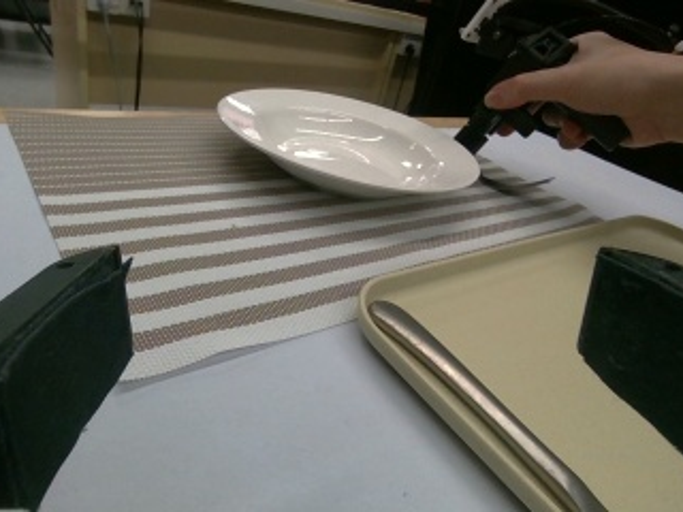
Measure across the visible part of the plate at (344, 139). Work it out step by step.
Physical size ≈ 19.8 cm
Opposite edges: (219, 109), (473, 182)
Size in the image = √((473 − 219)² + (182 − 109)²) = 264 px
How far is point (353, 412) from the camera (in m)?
0.180
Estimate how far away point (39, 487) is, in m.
0.062
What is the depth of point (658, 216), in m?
0.477
